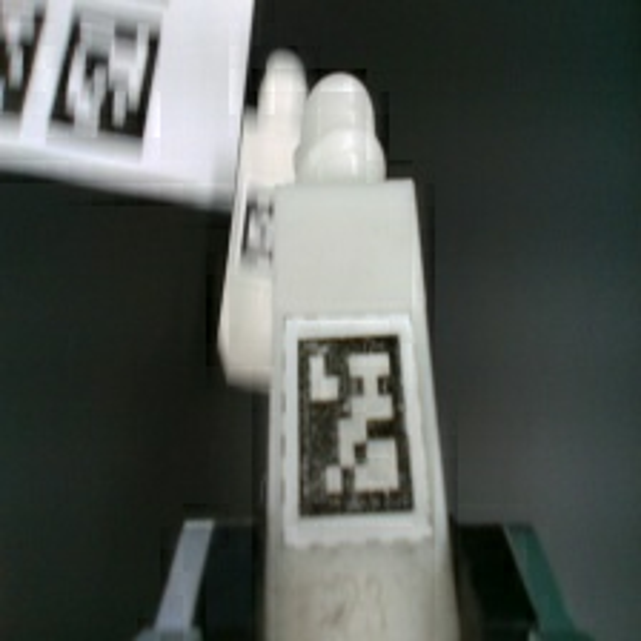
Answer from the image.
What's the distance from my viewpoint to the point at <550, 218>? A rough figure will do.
24 centimeters
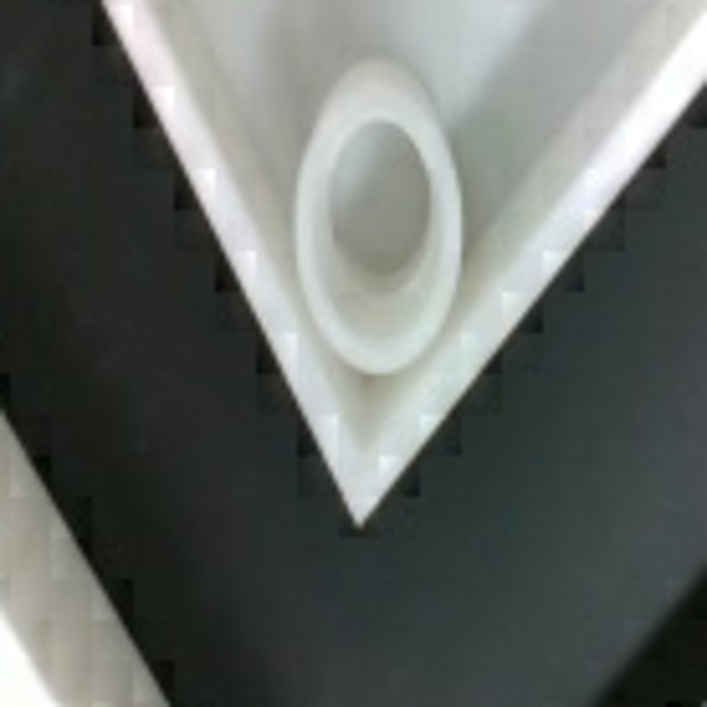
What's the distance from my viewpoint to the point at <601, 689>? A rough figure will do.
20 centimeters
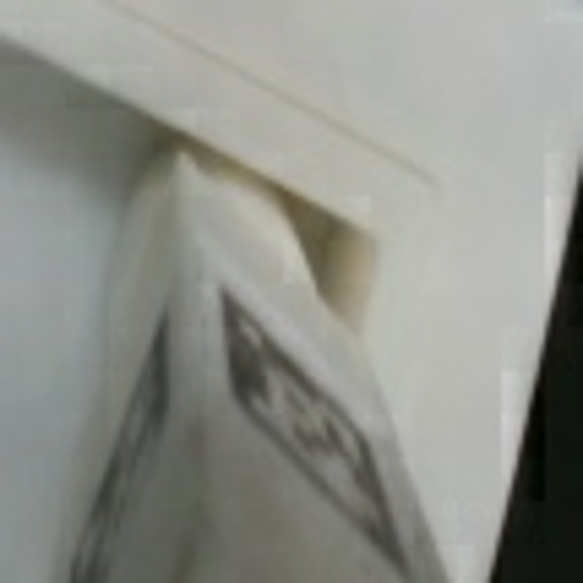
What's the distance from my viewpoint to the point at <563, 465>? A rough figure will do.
17 centimeters
